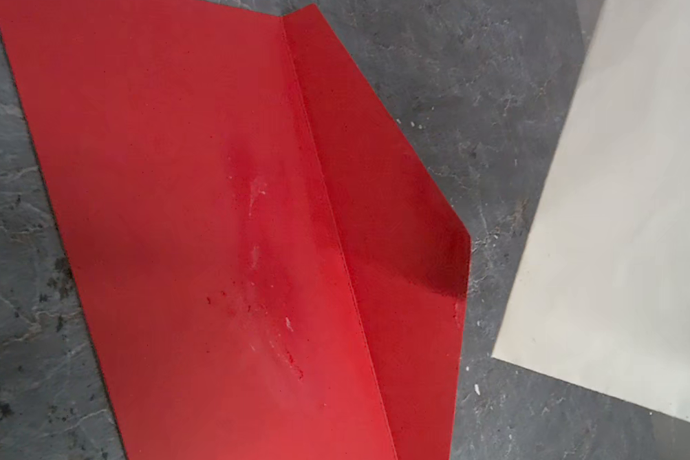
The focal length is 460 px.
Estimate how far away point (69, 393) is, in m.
0.129
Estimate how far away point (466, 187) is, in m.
0.306
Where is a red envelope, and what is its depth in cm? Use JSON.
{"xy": [267, 242], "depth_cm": 18.2}
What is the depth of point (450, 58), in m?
0.315
